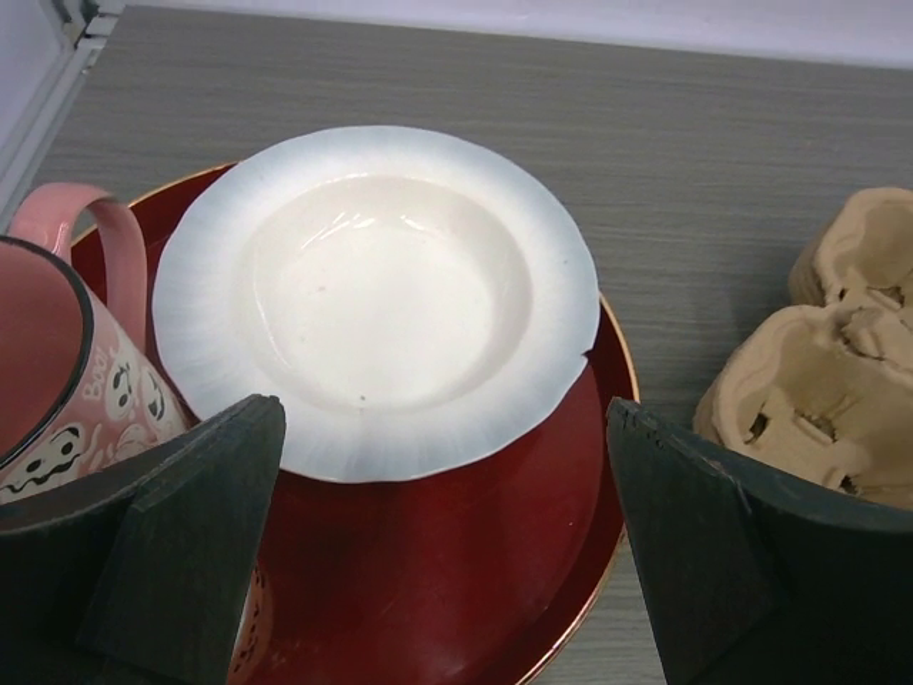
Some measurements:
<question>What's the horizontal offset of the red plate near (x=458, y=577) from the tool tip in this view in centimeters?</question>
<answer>0.4 cm to the right</answer>
